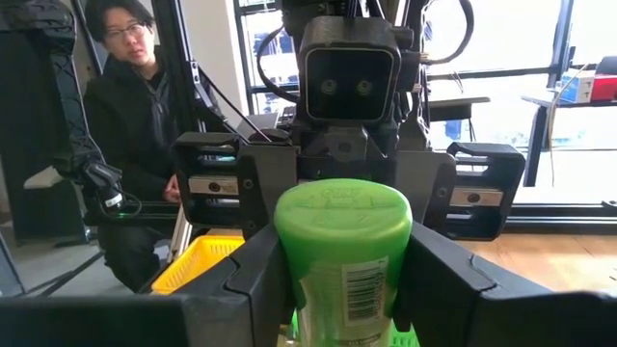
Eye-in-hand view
**Estimate the camera's range to point (36,177). Roughly is fine.**
around 114 centimeters

**Hey, which is nearer the camera, point (259,209) or point (141,309)?**
point (141,309)

**How far from the camera would you say point (226,56) is? Roughly is fine.**
around 312 centimeters

**how far away is point (537,309) from the camera in this shot
Roughly is fine.**
around 4 centimeters

